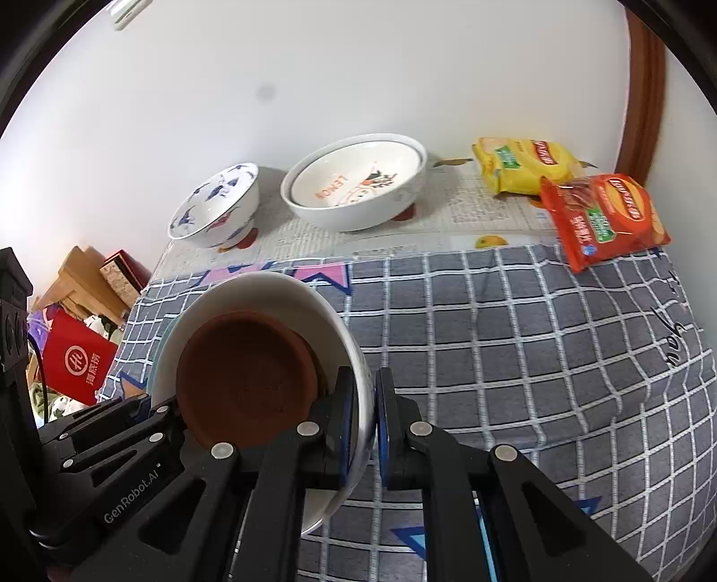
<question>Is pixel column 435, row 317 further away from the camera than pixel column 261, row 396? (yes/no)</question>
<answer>yes</answer>
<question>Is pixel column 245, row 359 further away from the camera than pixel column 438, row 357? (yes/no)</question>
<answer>no</answer>
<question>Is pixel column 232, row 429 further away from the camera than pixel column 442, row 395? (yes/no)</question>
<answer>no</answer>
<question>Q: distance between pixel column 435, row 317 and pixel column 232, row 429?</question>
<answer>0.199 m</answer>
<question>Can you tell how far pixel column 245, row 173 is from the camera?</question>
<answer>0.411 m</answer>
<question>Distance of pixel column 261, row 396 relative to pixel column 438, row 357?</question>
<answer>0.160 m</answer>
